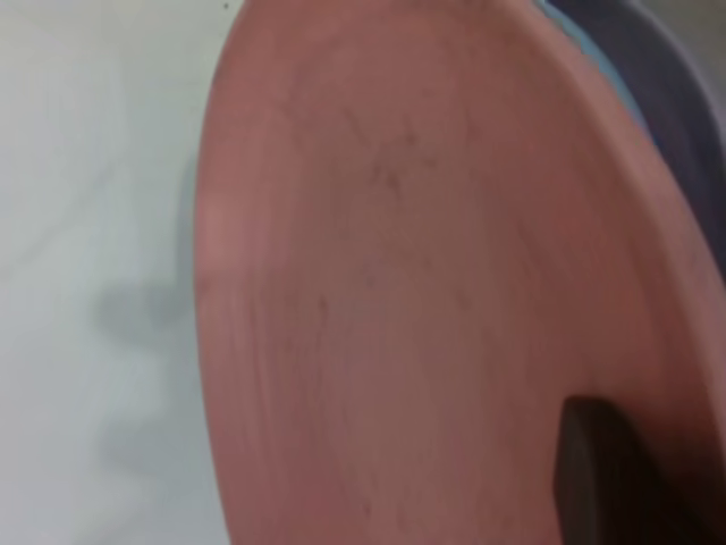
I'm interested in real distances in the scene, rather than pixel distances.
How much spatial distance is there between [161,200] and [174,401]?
104 millimetres

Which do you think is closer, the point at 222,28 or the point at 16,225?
the point at 16,225

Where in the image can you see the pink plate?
(420,285)

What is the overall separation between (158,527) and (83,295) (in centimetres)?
12.4

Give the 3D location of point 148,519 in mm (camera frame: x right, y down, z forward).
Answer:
(-106, 123, 354)

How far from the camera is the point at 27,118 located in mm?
335

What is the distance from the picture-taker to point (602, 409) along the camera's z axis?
118 millimetres

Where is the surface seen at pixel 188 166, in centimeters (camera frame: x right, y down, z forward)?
(-8.8, -5.9, 36.2)

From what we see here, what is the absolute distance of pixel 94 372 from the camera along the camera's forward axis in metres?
0.345

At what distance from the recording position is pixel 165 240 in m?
0.357

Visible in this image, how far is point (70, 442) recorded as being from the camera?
0.341 metres

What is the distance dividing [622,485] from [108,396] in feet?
0.986

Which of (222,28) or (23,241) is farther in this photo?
(222,28)

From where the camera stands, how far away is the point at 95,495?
345 millimetres

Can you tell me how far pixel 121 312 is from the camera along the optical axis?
1.147 feet

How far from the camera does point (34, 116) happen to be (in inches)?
13.23

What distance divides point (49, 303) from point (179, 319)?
2.44 inches
